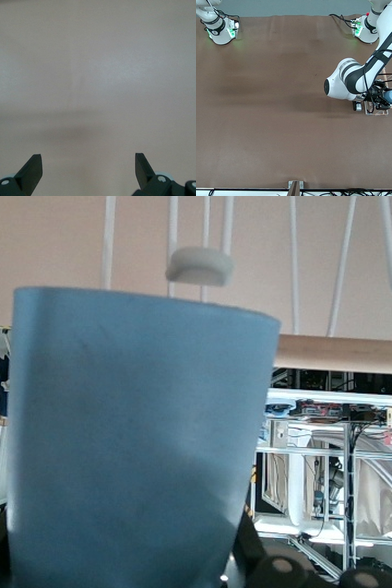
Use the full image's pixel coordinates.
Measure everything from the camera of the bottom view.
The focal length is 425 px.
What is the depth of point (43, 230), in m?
0.455
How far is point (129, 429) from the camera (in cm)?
10.9
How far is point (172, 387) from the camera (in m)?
0.107
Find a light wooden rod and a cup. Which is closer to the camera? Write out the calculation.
Light wooden rod: pixel (383, 354), depth ~ 16.7 cm
Cup: pixel (133, 466), depth ~ 11.2 cm
Depths: 11.2 < 16.7
Closer to the camera: cup
